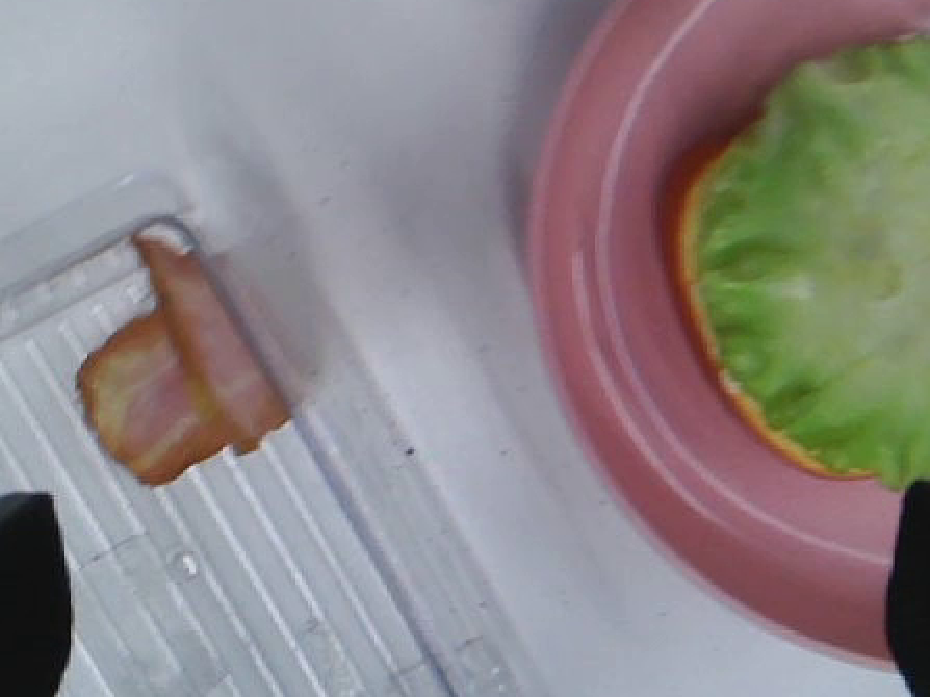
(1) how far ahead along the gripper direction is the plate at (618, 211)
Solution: approx. 16cm
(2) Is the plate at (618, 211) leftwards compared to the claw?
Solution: no
